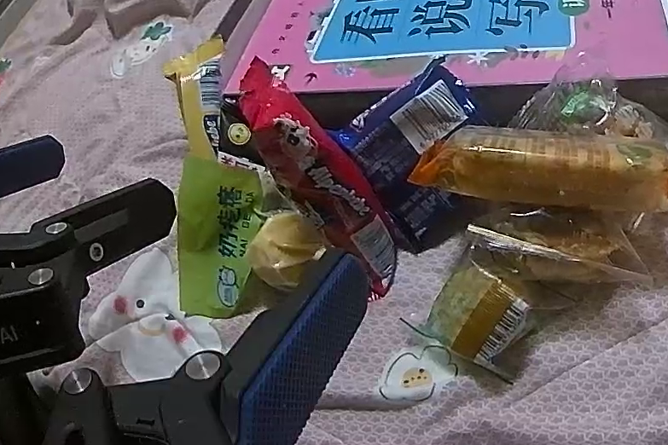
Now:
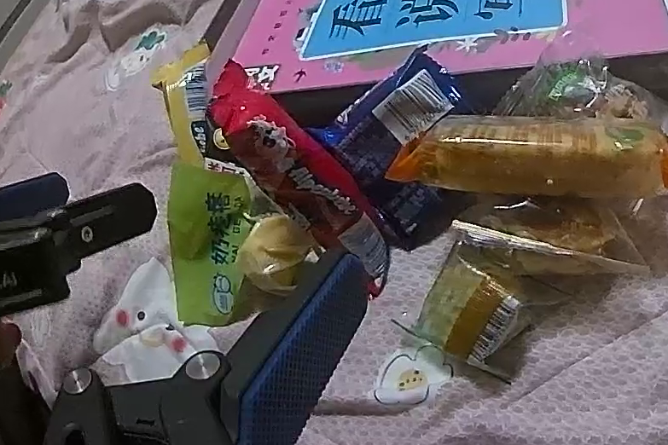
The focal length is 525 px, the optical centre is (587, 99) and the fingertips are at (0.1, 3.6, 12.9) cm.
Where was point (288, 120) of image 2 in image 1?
[311, 120]
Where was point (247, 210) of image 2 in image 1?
[258, 206]
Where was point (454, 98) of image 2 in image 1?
[468, 109]
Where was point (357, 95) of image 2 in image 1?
[372, 101]
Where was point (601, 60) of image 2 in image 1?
[611, 82]
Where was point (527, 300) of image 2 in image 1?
[534, 304]
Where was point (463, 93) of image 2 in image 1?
[478, 105]
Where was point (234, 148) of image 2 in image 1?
[257, 144]
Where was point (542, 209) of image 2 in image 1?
[554, 218]
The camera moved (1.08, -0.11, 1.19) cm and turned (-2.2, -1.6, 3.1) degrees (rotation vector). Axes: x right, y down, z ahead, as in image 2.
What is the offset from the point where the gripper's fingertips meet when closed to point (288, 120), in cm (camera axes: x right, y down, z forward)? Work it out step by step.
Same point in image 1: (311, 120)
Lens distortion: too large to triangulate
Depth by eye ~ 16.8 cm
Right of the camera ~ -10.8 cm
Down from the camera ~ 0.7 cm
Offset = (right, down, depth) - fingertips = (-10.8, 0.7, 16.8) - (0.1, 3.6, 12.9) = (-10.9, -2.9, 3.9) cm
Between the fingers? no
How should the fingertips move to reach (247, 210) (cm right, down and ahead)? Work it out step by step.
Same point in image 1: (258, 206)
Lens distortion: too large to triangulate
Depth by eye ~ 19.3 cm
Right of the camera ~ -15.0 cm
Down from the camera ~ 4.9 cm
Offset = (right, down, depth) - fingertips = (-15.0, 4.9, 19.3) - (0.1, 3.6, 12.9) = (-15.1, 1.3, 6.4) cm
Between the fingers? no
